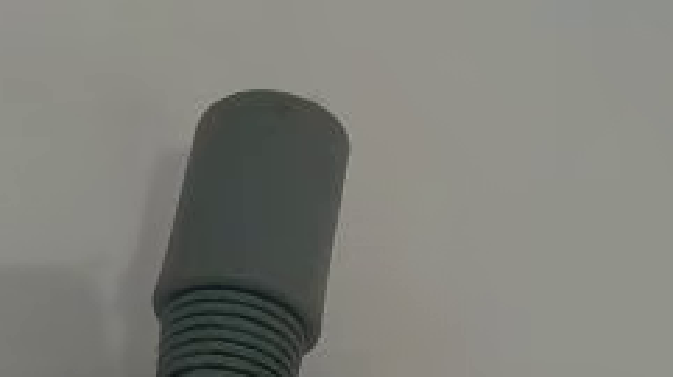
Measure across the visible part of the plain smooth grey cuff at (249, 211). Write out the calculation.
True span ≈ 2.5 cm
Opposite edges: (181, 195), (333, 232)
Span in pixels = √((333 − 181)² + (232 − 195)²) = 156 px
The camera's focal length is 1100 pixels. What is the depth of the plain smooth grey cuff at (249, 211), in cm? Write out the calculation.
Depth = focal length × true span ÷ span in pixels = 1100 × 2.5 ÷ 156 = 17.6 cm
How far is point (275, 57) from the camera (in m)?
0.224
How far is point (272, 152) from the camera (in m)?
0.175
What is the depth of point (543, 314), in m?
0.198
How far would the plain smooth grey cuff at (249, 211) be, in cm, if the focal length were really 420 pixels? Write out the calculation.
Depth = focal length × true span ÷ span in pixels = 420 × 2.5 ÷ 156 = 6.7 cm
